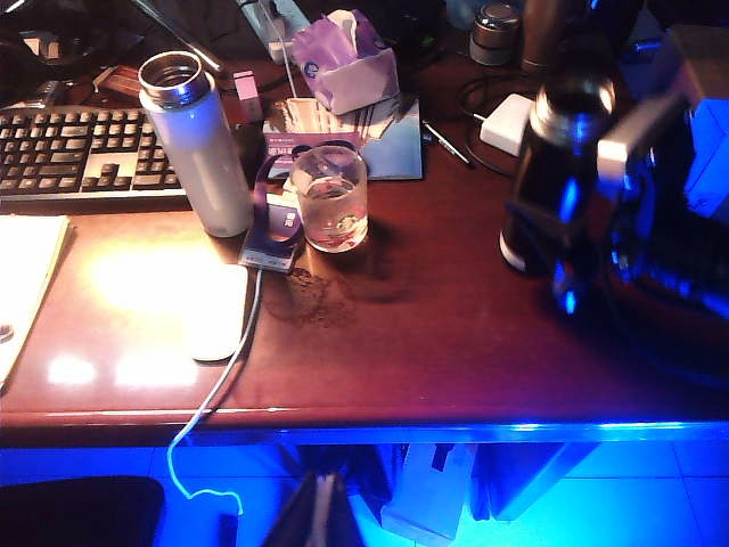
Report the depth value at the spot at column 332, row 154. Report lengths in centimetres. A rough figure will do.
54
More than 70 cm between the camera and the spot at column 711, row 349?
no
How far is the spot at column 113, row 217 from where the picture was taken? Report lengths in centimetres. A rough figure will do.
62
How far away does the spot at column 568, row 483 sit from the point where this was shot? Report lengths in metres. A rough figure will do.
1.26
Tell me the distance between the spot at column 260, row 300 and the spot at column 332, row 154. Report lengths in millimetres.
171
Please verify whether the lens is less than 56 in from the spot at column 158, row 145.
yes
